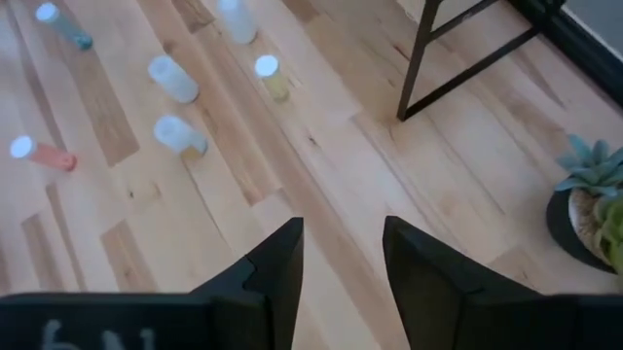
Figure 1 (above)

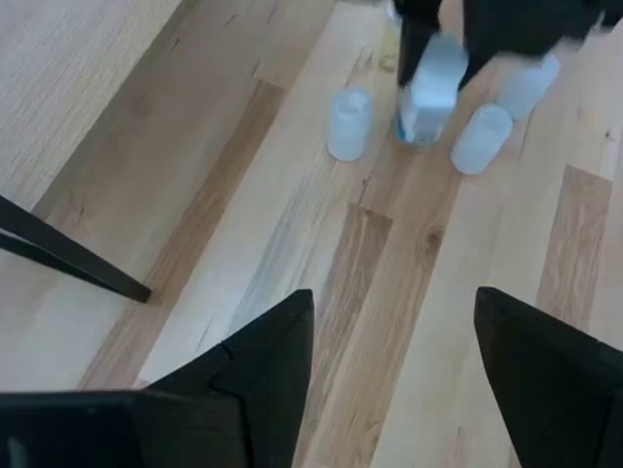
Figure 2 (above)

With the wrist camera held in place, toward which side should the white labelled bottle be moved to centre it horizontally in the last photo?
Left

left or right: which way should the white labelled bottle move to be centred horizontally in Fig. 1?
Right

